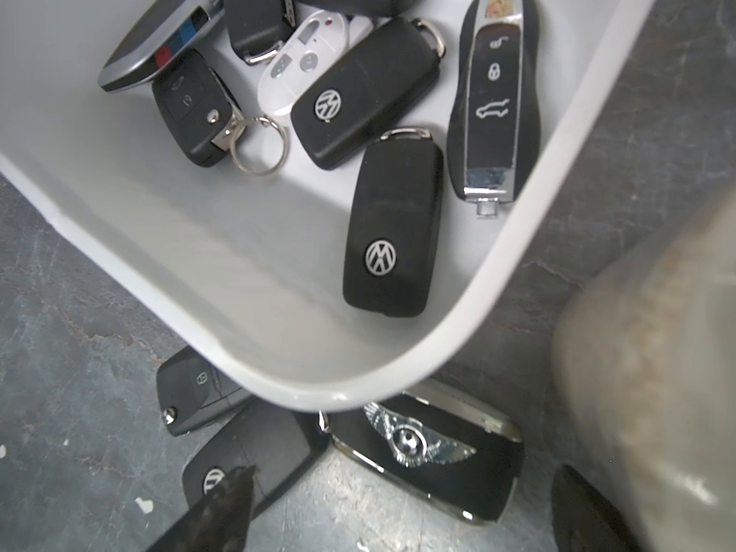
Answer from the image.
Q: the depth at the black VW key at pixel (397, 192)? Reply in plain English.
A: Looks like 13.0 centimeters.
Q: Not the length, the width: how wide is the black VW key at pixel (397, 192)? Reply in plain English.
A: Looks like 3.5 centimeters.
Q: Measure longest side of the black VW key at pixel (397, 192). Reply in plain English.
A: 6.7 centimeters, roughly.
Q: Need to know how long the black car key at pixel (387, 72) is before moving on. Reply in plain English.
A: 7.0 centimeters, roughly.
